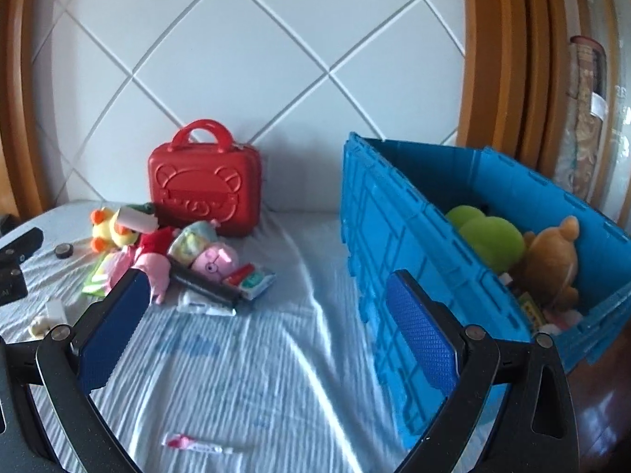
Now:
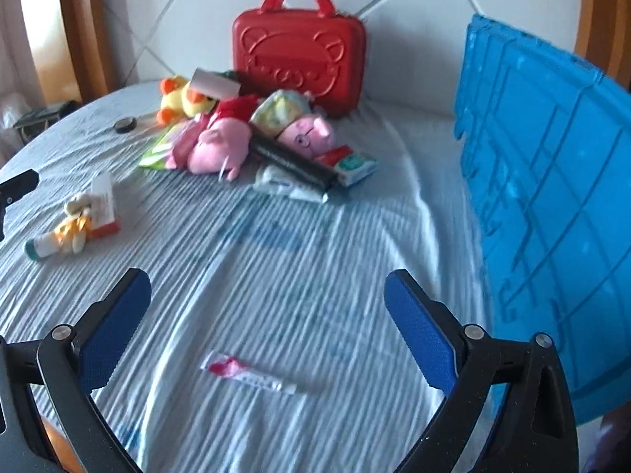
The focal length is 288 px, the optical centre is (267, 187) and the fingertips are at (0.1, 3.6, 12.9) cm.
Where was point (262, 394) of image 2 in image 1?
[210, 457]
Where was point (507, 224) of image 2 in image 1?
[372, 316]
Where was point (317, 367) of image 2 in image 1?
[246, 434]
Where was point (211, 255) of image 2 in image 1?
[153, 365]
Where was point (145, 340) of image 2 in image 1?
[117, 427]
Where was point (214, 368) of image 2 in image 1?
[172, 444]
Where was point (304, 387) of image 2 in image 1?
[239, 448]
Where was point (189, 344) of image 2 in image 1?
[150, 429]
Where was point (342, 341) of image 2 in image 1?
[261, 415]
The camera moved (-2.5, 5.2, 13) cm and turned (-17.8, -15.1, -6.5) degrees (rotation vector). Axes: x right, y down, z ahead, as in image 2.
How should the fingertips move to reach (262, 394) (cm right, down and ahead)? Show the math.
Match in image 1: (210, 457)
Lens distortion: too large to triangulate
Estimated depth ≈ 22.8 cm
Right of the camera ≈ -0.5 cm
Down from the camera ≈ 20.2 cm
Offset = (right, down, depth) − fingertips = (-0.5, 20.2, 22.8) − (0.1, 3.6, 12.9) = (-0.6, 16.6, 9.9) cm
Between the fingers? no
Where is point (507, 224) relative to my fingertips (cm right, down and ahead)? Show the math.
Match in image 1: (372, 316)
Lens distortion: too large to triangulate
Estimated depth ≈ 22.2 cm
Right of the camera ≈ 25.2 cm
Down from the camera ≈ 3.9 cm
Offset = (right, down, depth) − fingertips = (25.2, 3.9, 22.2) − (0.1, 3.6, 12.9) = (25.1, 0.3, 9.3) cm
Between the fingers? no
